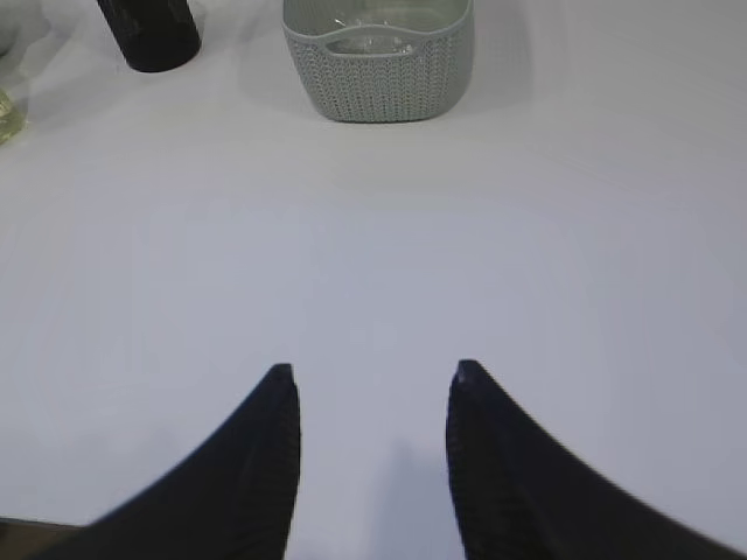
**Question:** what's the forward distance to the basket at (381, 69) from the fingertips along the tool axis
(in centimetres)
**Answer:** 37.2 cm.

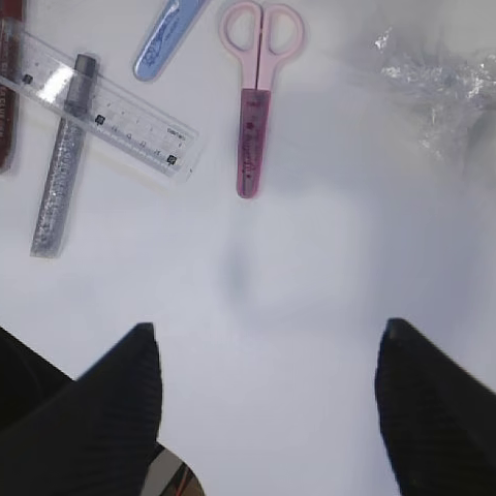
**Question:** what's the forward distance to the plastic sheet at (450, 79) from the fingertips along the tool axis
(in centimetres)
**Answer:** 23.1 cm.

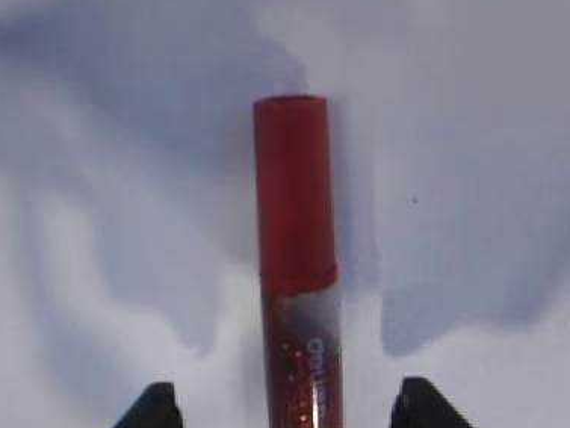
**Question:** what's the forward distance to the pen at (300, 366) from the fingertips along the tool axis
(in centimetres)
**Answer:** 1.2 cm.

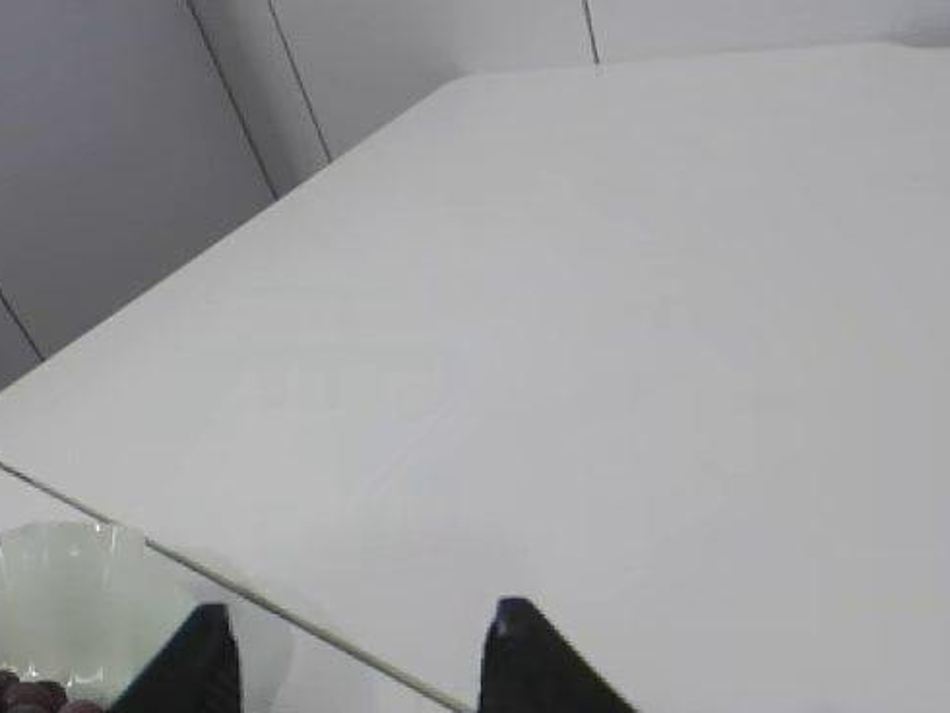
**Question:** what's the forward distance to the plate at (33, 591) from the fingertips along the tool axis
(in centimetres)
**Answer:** 25.9 cm.

